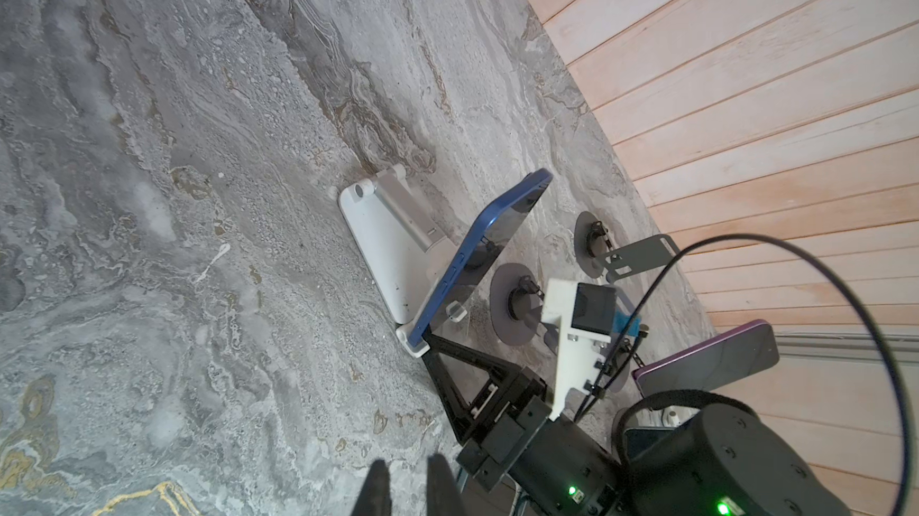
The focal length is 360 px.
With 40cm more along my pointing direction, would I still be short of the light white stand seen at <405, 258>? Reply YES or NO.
NO

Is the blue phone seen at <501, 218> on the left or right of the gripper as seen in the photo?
Right

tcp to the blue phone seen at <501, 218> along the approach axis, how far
Approximately 11.5cm

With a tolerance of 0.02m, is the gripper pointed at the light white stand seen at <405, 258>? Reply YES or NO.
NO

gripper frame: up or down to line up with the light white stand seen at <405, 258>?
Down

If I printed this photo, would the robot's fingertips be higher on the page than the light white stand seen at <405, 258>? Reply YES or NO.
NO

